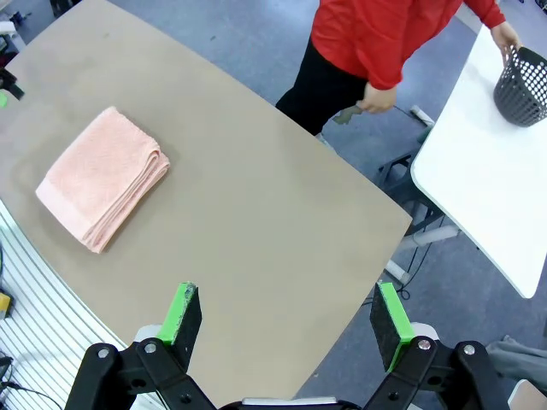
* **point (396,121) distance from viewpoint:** 183.0 cm
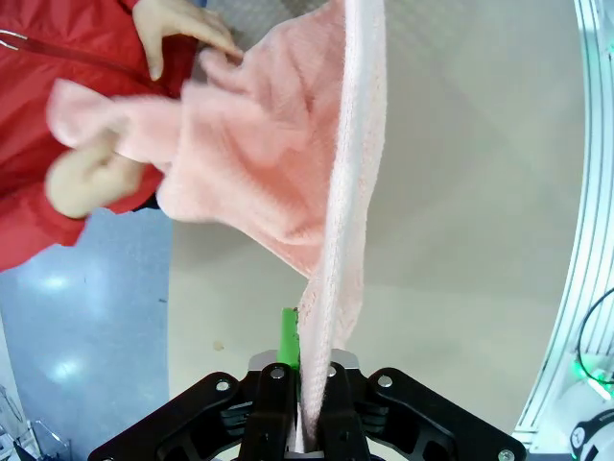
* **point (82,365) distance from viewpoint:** 190.1 cm
